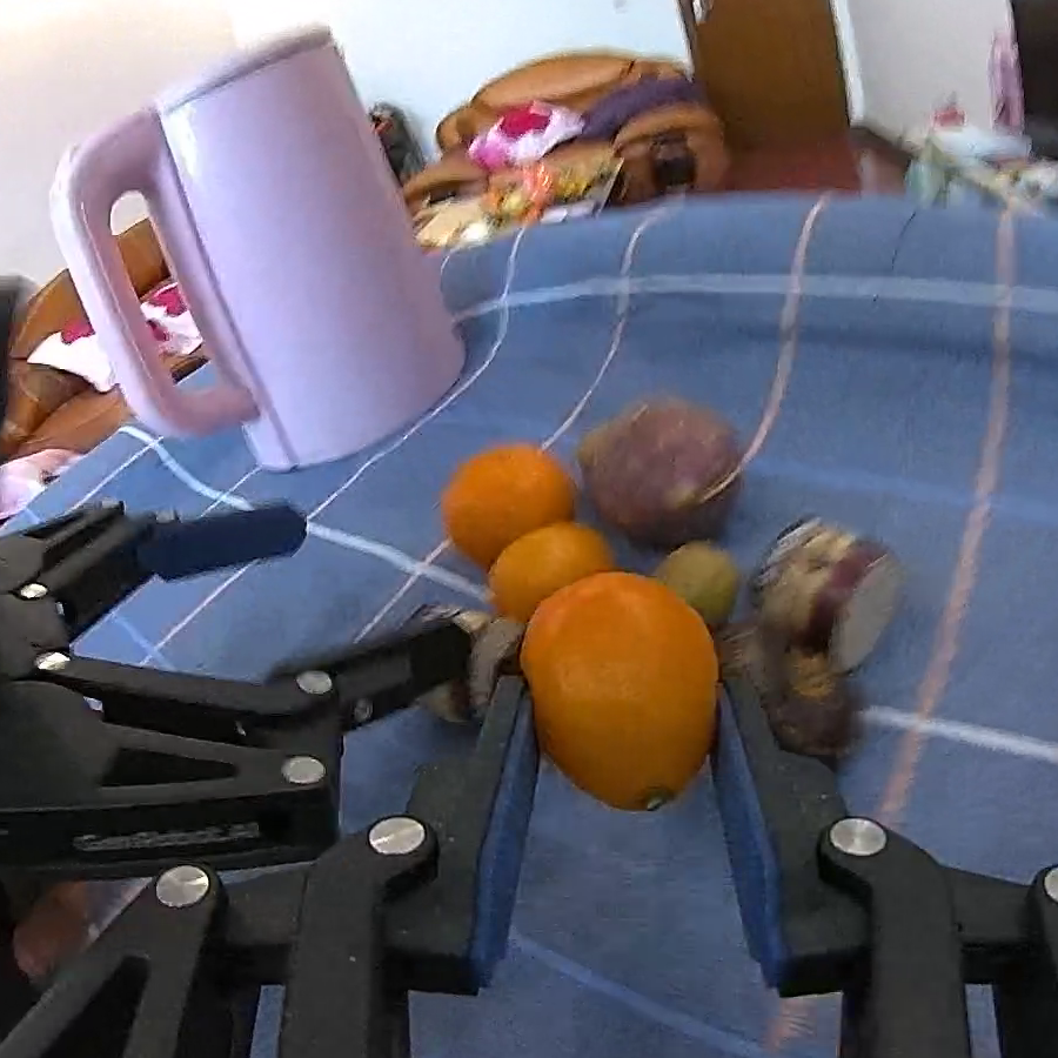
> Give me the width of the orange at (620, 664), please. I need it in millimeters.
30 mm
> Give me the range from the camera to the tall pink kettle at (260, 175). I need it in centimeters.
27.9 cm
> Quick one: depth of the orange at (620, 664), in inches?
4.2 in
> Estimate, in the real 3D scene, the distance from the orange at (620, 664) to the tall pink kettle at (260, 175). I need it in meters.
0.299 m
